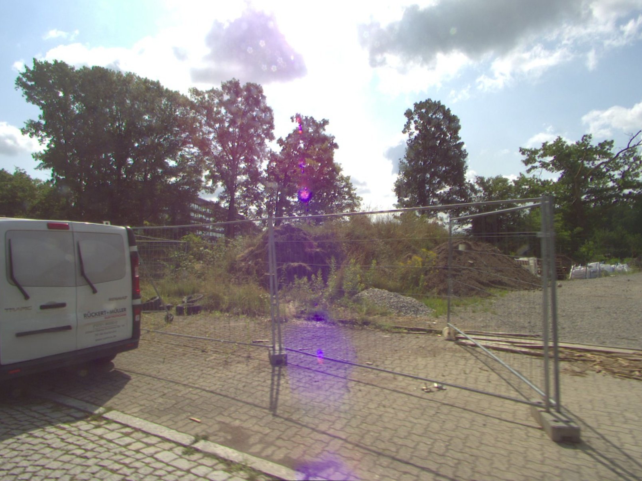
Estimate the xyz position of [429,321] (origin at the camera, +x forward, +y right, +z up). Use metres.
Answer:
(8.30, 2.27, -1.64)

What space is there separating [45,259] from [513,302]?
12.3 metres

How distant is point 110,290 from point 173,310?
17.8ft

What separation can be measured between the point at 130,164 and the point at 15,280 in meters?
64.9

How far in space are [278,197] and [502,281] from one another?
46365 mm

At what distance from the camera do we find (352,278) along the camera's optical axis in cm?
1056

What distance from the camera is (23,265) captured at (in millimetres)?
4103

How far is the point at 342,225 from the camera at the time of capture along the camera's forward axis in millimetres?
15931

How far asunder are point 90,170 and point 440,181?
158ft

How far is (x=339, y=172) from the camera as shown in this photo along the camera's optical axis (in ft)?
171

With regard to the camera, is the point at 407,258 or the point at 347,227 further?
the point at 347,227

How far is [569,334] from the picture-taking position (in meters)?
7.39

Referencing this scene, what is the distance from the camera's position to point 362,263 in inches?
475

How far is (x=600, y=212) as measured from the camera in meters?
50.6

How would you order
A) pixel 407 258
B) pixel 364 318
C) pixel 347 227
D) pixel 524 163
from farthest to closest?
pixel 524 163, pixel 347 227, pixel 407 258, pixel 364 318

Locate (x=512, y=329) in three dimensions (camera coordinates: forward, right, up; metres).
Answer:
(7.74, 3.71, -1.66)

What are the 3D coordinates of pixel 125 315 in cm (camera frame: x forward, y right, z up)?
(509, -258, -96)

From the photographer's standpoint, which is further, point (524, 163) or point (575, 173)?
point (524, 163)

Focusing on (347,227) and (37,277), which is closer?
(37,277)

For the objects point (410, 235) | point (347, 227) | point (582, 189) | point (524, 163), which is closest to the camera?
point (347, 227)

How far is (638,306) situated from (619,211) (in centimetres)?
4718

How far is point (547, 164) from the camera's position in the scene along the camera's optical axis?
57727 millimetres

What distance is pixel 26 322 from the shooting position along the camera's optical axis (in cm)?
410
